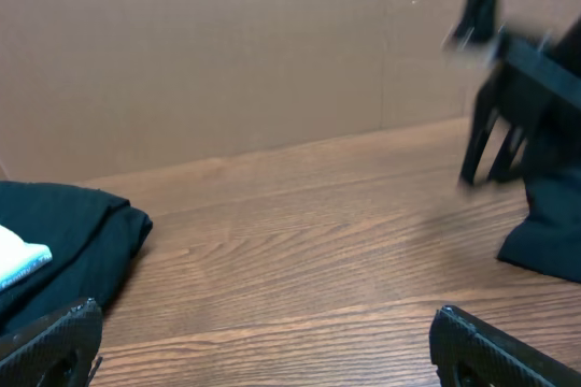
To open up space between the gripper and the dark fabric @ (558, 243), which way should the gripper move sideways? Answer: left
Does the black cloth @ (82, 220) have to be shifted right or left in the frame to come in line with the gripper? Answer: right
